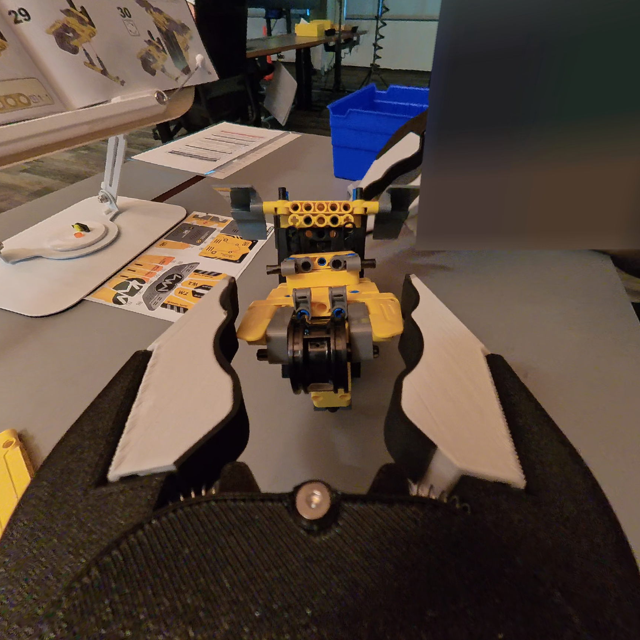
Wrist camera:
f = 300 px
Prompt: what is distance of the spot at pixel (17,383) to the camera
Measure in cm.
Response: 23 centimeters

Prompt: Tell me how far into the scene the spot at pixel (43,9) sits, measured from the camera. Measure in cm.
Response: 22 centimeters

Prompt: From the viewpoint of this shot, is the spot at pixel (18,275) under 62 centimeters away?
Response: yes

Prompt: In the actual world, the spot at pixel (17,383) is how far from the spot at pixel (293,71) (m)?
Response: 5.22 meters

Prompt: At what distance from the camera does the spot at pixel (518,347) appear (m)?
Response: 0.26 meters

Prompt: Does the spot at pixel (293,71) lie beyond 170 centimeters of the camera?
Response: yes

